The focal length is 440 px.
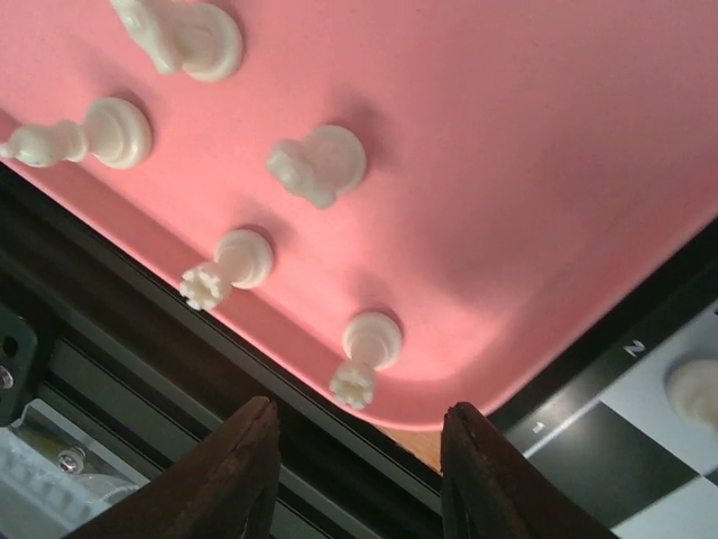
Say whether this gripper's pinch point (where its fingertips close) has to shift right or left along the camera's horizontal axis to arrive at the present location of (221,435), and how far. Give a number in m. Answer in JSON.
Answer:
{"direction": "left", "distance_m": 0.024}

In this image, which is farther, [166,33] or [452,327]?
[452,327]

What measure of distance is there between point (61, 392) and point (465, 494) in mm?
182

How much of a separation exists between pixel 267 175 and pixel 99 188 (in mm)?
56

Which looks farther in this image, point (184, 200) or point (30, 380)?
point (30, 380)

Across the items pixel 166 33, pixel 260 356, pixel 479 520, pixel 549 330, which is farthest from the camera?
pixel 260 356

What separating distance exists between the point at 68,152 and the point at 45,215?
85 mm

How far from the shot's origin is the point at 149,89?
0.121 m

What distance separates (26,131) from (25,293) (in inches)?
3.66

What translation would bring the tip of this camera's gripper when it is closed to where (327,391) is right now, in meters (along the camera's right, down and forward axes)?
(-0.011, 0.002, 0.034)

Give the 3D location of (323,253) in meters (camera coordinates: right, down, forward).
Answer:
(-0.010, -0.004, 0.126)

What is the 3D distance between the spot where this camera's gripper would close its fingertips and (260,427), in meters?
0.025

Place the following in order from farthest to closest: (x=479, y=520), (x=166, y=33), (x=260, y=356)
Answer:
(x=260, y=356), (x=166, y=33), (x=479, y=520)

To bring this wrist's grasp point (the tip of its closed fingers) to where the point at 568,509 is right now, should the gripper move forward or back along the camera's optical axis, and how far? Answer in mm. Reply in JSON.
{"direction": "back", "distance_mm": 41}

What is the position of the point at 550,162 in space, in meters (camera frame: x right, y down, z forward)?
(0.045, -0.025, 0.102)

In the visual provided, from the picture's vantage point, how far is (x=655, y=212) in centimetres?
9.9

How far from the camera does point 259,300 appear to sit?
0.135m

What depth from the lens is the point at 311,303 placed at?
13.3 centimetres

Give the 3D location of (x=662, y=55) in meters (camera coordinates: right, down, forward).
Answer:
(0.063, -0.044, 0.090)

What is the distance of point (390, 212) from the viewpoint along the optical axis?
0.117 m

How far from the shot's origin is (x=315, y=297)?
0.431 feet

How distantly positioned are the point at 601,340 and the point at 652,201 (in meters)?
0.034

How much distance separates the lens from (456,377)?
128mm

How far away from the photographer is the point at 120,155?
12.1 cm

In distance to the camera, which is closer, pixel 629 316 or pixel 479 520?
pixel 479 520

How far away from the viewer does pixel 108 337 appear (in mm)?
166

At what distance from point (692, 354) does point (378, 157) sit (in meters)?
0.086
